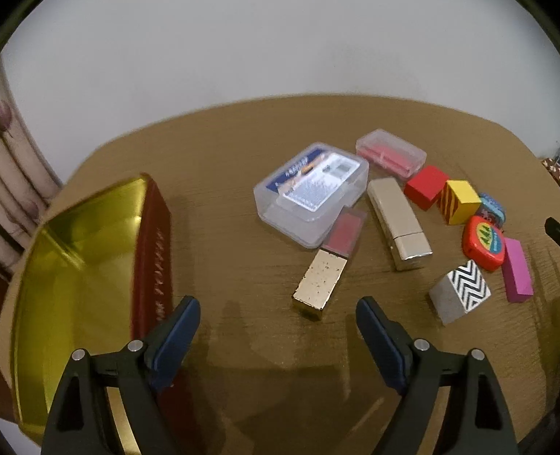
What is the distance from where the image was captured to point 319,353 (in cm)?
12.0

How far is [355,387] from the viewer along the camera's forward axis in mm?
103

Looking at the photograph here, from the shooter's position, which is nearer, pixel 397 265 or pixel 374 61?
pixel 397 265

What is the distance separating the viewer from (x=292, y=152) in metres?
0.253

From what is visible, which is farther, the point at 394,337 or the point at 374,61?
the point at 374,61

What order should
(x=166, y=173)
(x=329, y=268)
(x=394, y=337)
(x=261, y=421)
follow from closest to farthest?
(x=394, y=337) < (x=261, y=421) < (x=329, y=268) < (x=166, y=173)

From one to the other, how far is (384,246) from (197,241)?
155 millimetres

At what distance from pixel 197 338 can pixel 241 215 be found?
0.109 meters

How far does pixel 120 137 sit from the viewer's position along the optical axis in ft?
1.312

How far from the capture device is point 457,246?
0.157 metres

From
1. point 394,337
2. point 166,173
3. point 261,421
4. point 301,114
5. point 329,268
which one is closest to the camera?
point 394,337

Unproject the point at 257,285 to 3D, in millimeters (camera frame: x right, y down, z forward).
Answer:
(-16, 41, 153)

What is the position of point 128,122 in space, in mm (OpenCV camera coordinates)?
(-384, -276, 429)

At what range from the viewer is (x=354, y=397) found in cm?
9.9

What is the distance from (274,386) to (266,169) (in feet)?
0.662

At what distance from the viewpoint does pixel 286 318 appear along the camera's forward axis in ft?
0.449

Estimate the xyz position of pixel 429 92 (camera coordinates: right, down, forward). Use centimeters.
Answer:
(36.6, -33.7, 38.3)

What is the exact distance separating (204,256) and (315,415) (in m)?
0.142

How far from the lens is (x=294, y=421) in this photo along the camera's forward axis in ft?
0.306

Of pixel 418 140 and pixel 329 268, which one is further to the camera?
pixel 418 140

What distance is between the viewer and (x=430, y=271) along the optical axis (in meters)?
0.146

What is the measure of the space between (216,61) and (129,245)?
1.314 ft

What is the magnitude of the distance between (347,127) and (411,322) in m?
0.266
